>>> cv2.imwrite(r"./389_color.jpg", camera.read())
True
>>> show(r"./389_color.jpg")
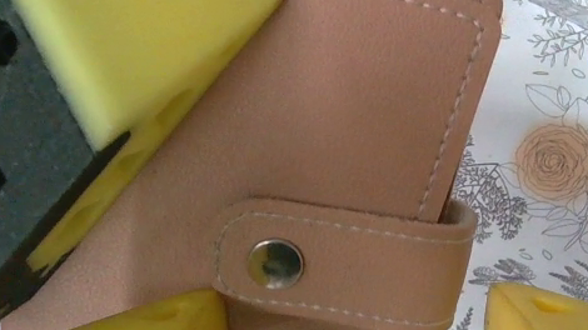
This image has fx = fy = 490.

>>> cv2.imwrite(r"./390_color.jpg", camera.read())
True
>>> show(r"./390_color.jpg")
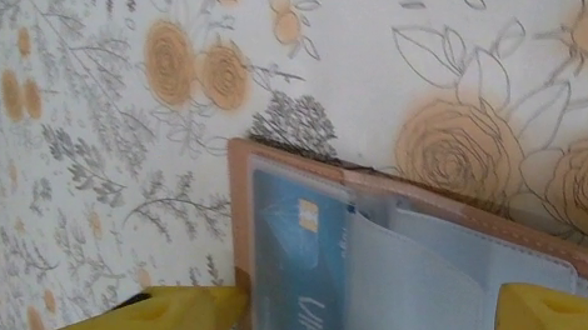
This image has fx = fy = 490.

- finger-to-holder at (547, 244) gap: 5.8 centimeters
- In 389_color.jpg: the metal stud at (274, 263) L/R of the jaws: left
